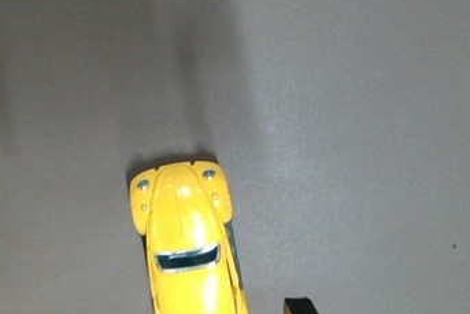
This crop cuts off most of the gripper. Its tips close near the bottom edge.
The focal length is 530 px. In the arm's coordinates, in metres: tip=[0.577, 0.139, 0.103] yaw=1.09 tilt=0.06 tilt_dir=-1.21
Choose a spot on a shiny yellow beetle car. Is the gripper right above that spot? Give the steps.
Shiny yellow beetle car: pixel (181, 200)
Where the gripper would land: (148, 224)
Offset right in the image ≈ 0.015 m
Offset up in the image ≈ 0.011 m
Image right, in the arm's axes = (cos(yaw), sin(yaw)) = (cos(1.09), sin(1.09)) = (0.462, 0.887)
Image up, in the arm's axes = (-sin(yaw), cos(yaw)) = (-0.887, 0.462)
Move = offset right × image right + offset up × image up = 0.015 × (0.462, 0.887) + 0.011 × (-0.887, 0.462) = (-0.003, 0.018) m
New position = tip + move = (0.577, 0.139) + (-0.003, 0.018) = (0.574, 0.157) m
Length of the move = √((-0.003)² + 0.018²) = 0.018 m
Lined up (within 0.02 m)? 0.018 < 0.02, so yes
